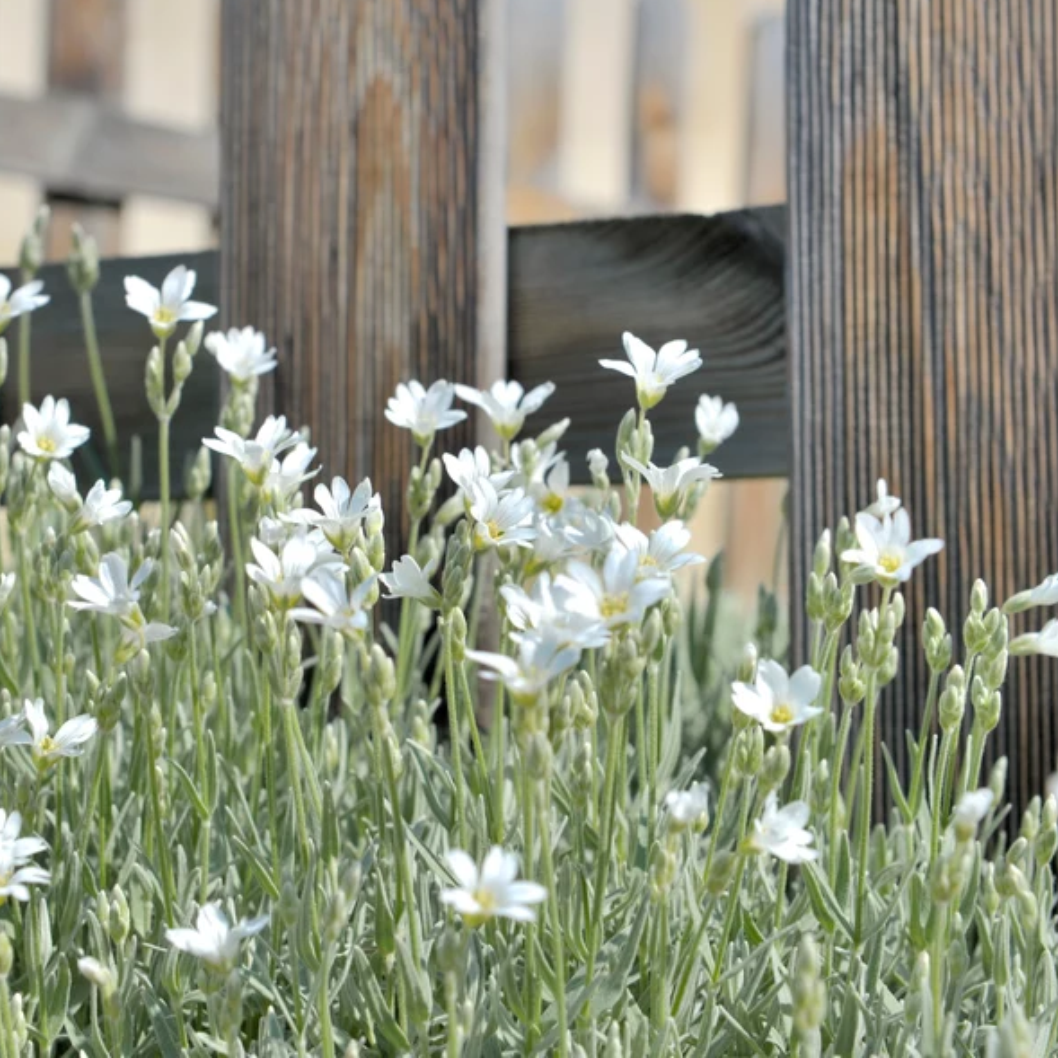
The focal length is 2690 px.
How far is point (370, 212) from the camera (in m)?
0.600
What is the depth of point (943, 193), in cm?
55.3
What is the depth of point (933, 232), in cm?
55.4
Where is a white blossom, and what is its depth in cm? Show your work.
Pixel: (489, 888)
Edges: (449, 872), (543, 900)
Span in the image = sqrt((543 - 449)^2 + (900 - 872)^2) = 98 px
True span ≈ 1.5 cm
Distance = focal length * true span / span in the image = 2690 * 1.5 / 98 = 41.2 cm
